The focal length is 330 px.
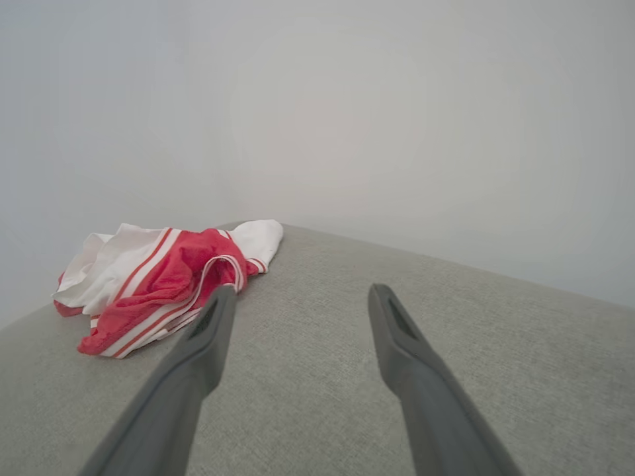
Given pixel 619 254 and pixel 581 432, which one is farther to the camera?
pixel 619 254

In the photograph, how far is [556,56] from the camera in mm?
339

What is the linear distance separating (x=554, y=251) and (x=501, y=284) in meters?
0.15

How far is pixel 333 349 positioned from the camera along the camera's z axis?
0.861 feet

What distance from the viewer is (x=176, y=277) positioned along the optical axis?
30.9cm

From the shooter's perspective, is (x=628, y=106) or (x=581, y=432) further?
(x=628, y=106)

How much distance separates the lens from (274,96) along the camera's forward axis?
1.719ft

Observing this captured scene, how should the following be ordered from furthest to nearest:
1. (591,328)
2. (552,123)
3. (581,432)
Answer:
(552,123) → (591,328) → (581,432)

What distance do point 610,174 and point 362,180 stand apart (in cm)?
28.0

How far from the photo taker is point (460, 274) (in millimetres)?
340

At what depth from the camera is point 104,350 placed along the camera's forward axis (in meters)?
0.28

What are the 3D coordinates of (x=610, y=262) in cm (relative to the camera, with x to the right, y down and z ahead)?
(33.2, 2.8, 38.8)

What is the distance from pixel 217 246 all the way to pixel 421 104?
30.3cm

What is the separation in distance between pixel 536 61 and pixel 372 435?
0.39 metres

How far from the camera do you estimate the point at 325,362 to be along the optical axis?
0.25 m

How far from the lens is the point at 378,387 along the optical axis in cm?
22.8

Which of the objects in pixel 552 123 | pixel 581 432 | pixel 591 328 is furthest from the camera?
pixel 552 123

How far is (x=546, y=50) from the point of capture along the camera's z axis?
0.34 meters

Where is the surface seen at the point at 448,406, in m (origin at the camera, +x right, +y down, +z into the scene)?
(0.026, 0.034, 0.068)

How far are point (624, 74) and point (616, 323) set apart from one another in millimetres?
235

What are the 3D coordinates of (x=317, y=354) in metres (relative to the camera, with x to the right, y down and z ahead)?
(-0.001, 0.092, 0.259)

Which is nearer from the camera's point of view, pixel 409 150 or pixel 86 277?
pixel 86 277

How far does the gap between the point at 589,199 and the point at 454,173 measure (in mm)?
143
